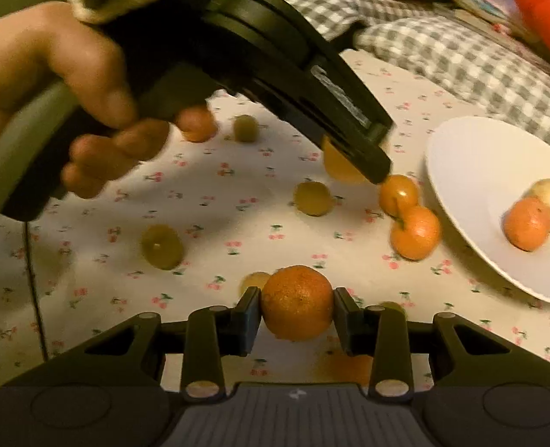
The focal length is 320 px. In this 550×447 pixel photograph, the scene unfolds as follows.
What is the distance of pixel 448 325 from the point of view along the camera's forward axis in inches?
3.04

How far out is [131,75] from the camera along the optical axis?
0.351 ft

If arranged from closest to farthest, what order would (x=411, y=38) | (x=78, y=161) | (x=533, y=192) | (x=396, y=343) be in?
1. (x=396, y=343)
2. (x=78, y=161)
3. (x=533, y=192)
4. (x=411, y=38)

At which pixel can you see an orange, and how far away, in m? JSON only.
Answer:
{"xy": [297, 302], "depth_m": 0.125}

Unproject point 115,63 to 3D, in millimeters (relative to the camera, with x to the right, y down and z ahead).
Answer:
(-56, -55, 91)

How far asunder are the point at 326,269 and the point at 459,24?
49.4 cm

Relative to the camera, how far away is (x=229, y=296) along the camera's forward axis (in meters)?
0.205

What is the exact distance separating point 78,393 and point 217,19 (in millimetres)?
106

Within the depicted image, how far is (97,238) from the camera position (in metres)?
0.231

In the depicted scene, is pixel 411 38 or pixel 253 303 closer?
pixel 253 303

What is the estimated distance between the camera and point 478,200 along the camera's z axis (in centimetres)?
23.7

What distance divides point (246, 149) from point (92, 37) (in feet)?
0.702

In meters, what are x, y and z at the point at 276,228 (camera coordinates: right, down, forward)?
(0.001, 0.003, 0.239)

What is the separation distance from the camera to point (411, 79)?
379 mm

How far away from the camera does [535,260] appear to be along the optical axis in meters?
0.194

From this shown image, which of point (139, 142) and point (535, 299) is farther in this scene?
point (535, 299)

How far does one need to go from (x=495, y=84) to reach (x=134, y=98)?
1.376 feet

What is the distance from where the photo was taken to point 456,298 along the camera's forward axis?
197 millimetres
